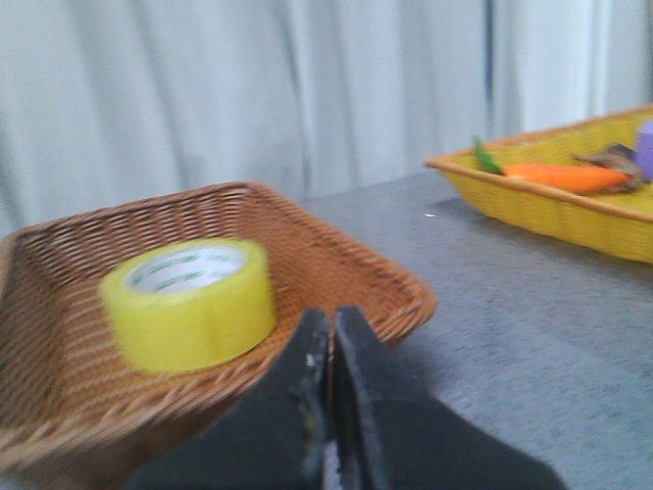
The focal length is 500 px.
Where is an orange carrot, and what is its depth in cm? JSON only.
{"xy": [574, 179], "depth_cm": 56.5}
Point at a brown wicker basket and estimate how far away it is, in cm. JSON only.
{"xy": [83, 418], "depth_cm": 20.4}
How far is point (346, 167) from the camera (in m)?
0.71
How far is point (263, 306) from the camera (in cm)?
34.4
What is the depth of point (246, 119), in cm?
60.9
